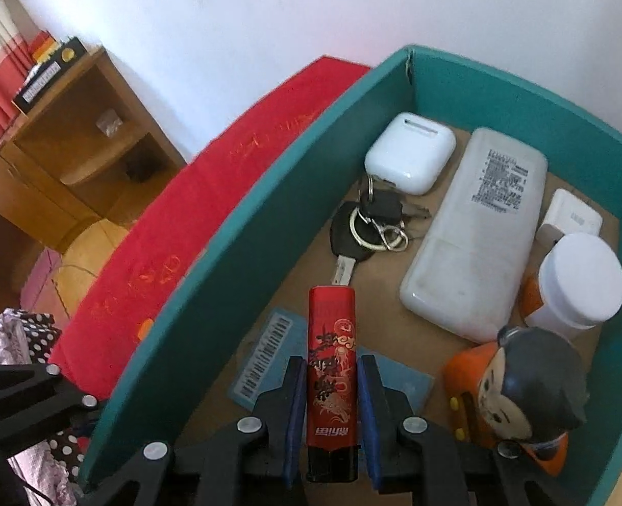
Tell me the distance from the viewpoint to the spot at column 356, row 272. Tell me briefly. Roughly 6.1 inches from the viewpoint.
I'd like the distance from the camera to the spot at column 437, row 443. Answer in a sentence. It's about 2.5 inches away.
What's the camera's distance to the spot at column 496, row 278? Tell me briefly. Somewhere near 4.8 inches.
